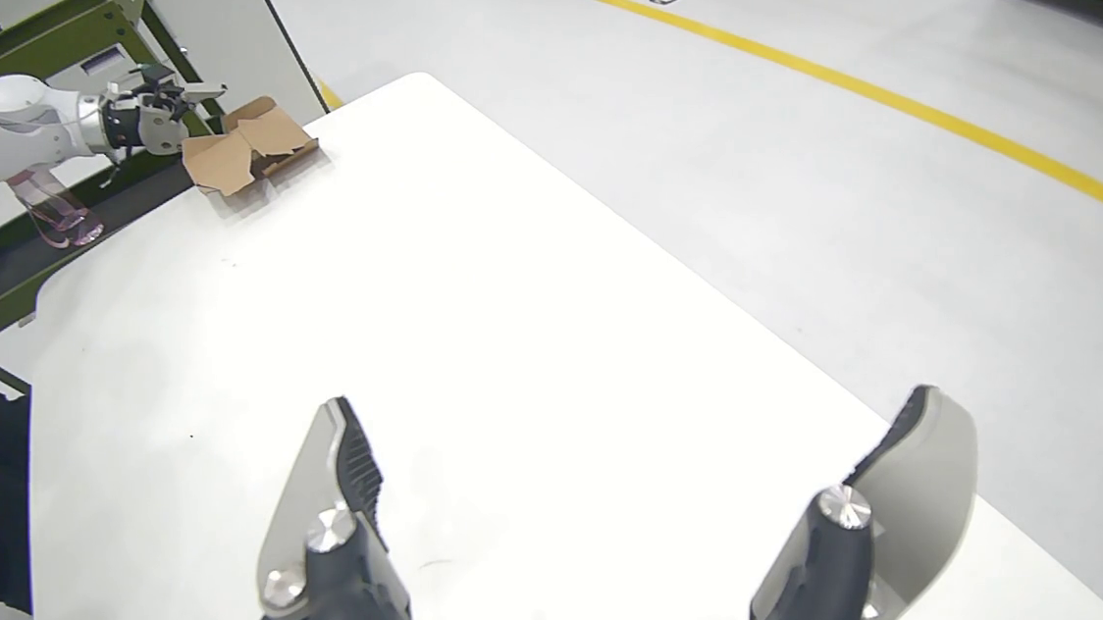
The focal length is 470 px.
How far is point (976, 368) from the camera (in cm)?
100.2
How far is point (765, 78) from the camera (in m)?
1.635
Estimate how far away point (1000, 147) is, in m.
1.383
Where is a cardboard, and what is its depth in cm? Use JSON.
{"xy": [259, 141], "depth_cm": 55.8}
